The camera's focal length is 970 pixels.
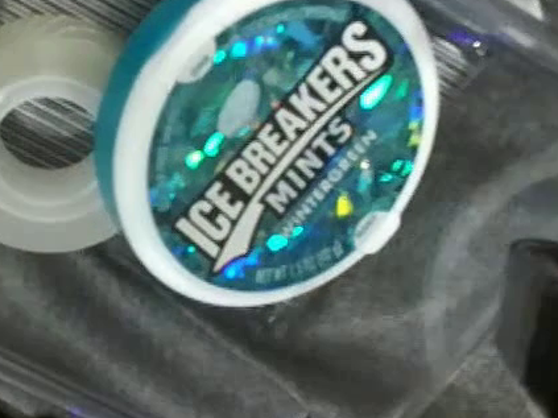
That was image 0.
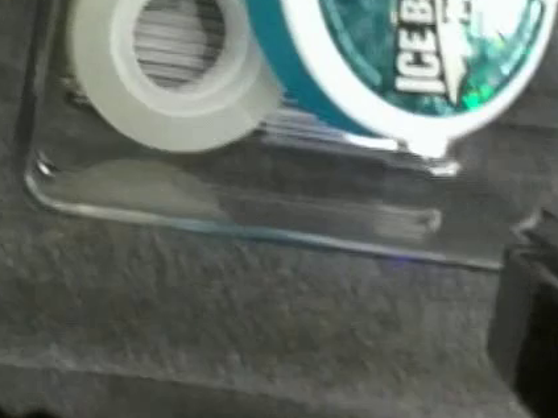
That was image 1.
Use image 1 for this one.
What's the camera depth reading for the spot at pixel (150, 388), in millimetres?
Relative to the camera, the spot at pixel (150, 388) sits at a depth of 268 mm.

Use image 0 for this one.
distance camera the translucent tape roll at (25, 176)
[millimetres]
The z-distance from the camera to the translucent tape roll at (25, 176) is 243 mm.

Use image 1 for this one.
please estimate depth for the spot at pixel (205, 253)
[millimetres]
The spot at pixel (205, 253) appears at a camera distance of 264 mm.

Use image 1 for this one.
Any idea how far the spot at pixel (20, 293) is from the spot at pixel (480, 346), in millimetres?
The distance from the spot at pixel (20, 293) to the spot at pixel (480, 346) is 130 mm.

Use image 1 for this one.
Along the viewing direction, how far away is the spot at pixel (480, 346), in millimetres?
The spot at pixel (480, 346) appears at a camera distance of 291 mm.

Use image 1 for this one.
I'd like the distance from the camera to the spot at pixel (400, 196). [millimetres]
From where the picture was taken, the spot at pixel (400, 196) is about 275 mm away.

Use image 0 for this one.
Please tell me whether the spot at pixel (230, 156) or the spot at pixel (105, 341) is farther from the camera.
Of the spot at pixel (230, 156) and the spot at pixel (105, 341), the more distant from the viewpoint is the spot at pixel (105, 341).

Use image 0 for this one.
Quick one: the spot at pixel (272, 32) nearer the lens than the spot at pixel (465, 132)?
Yes

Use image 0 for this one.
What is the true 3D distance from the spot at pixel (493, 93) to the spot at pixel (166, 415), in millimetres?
The actual distance between the spot at pixel (493, 93) and the spot at pixel (166, 415) is close to 126 mm.

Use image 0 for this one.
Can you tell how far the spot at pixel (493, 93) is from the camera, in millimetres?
Seen from the camera, the spot at pixel (493, 93) lies at a depth of 257 mm.

